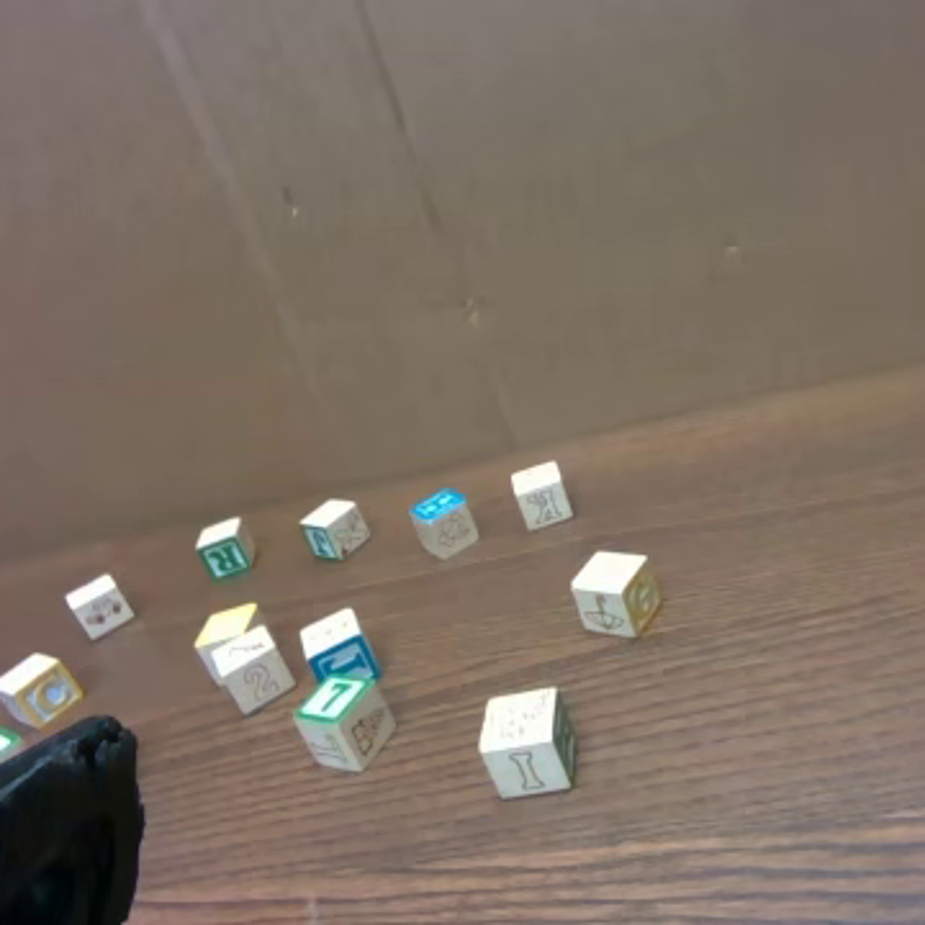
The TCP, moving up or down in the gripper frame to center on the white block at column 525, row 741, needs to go 16.5 cm down.
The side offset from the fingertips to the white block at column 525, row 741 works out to 2.0 cm left.
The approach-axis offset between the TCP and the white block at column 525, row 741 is 17.9 cm.
